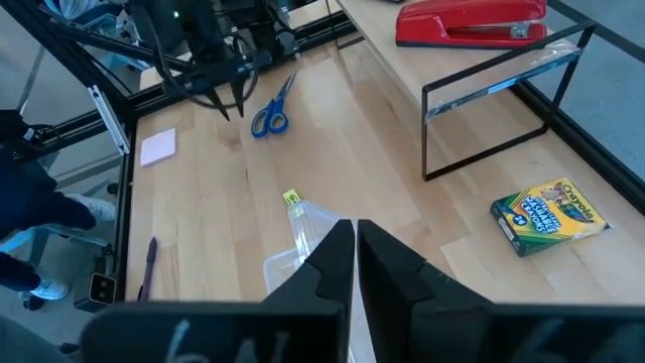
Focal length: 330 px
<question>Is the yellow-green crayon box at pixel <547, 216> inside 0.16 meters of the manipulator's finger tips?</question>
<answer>no</answer>
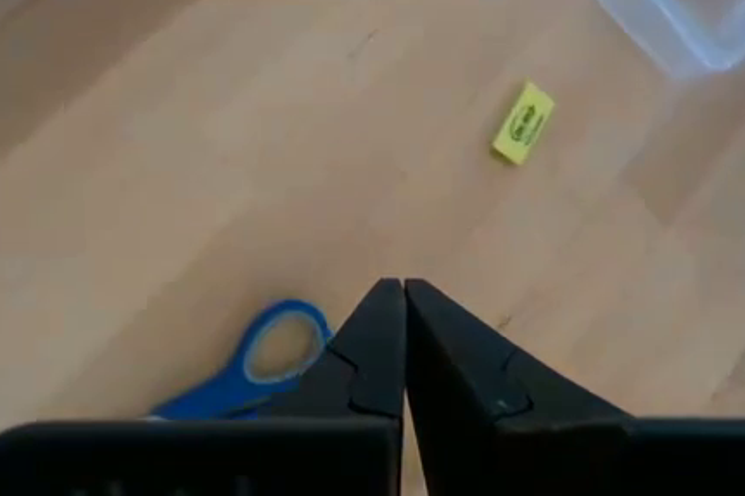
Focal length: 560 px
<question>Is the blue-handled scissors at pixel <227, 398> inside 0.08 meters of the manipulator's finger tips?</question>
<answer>no</answer>
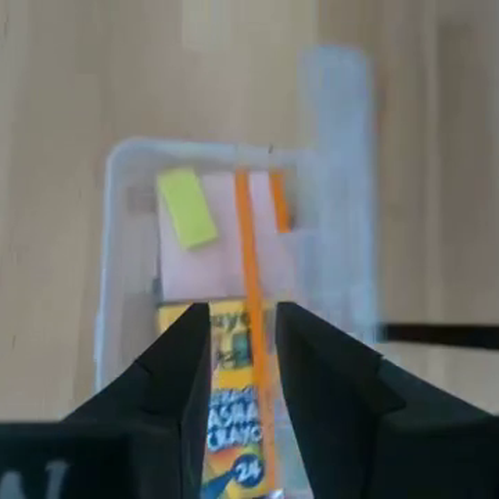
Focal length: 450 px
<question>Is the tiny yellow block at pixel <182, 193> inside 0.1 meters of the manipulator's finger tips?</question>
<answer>no</answer>
